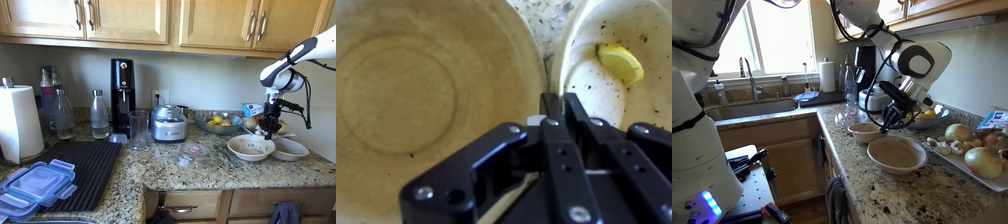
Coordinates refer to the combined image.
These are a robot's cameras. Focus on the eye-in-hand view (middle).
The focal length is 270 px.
Tell me how wide the lemon wedge at (x=622, y=63) is.
Options: 1.7 in | 1.1 in
1.1 in
real length of the lemon wedge at (x=622, y=63)?
Options: 1.4 in | 0.6 in | 0.9 in | 2.1 in
2.1 in
